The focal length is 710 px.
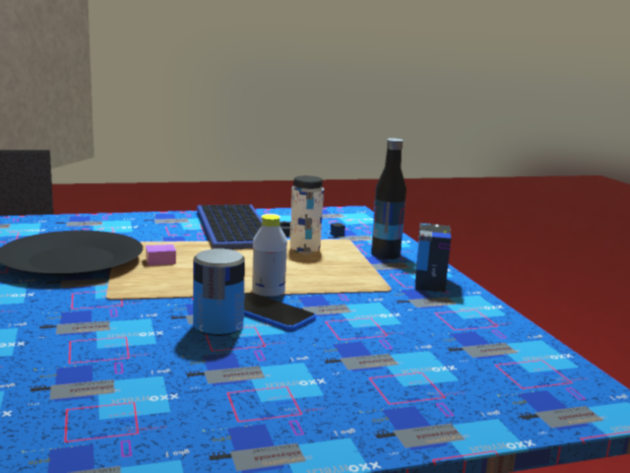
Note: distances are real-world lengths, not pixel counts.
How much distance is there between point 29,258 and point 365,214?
30.92 inches

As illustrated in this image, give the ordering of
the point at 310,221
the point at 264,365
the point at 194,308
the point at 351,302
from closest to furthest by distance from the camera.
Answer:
the point at 264,365, the point at 194,308, the point at 351,302, the point at 310,221

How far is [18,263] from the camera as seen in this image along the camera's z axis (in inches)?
48.46

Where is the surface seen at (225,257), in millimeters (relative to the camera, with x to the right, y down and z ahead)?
(-127, 30, 1015)

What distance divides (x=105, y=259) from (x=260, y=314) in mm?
373

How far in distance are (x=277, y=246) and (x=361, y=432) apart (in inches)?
16.62

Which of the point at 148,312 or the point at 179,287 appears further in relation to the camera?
the point at 179,287

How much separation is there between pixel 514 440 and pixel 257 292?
514mm

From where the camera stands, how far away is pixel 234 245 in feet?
4.589

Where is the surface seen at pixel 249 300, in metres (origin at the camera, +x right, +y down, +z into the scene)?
(-0.105, 0.101, 1.137)

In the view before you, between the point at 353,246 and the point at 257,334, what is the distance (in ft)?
1.547

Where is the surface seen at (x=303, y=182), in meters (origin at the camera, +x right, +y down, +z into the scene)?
(-0.022, -0.102, 1.356)

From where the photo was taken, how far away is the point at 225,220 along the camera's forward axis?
5.075 feet

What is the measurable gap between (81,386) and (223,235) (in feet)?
2.019

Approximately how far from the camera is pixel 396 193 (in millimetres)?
1363

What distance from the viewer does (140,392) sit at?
0.857 meters

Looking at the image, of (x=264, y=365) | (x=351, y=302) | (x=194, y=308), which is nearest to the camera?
(x=264, y=365)

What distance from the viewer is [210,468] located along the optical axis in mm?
719

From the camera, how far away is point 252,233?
1458 millimetres

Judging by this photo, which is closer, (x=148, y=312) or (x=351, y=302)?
(x=148, y=312)

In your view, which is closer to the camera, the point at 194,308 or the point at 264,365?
the point at 264,365

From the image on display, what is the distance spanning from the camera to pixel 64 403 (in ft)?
2.705

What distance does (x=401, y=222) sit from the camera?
1388mm
